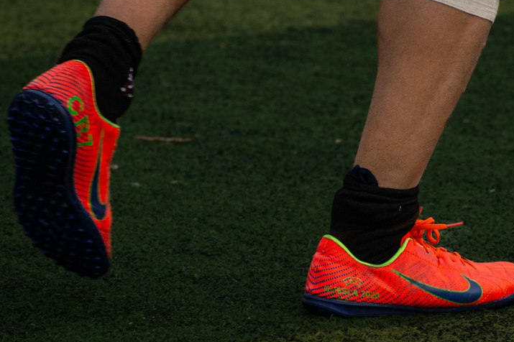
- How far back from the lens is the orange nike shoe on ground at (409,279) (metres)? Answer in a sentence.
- I'd estimate 2.15 m.
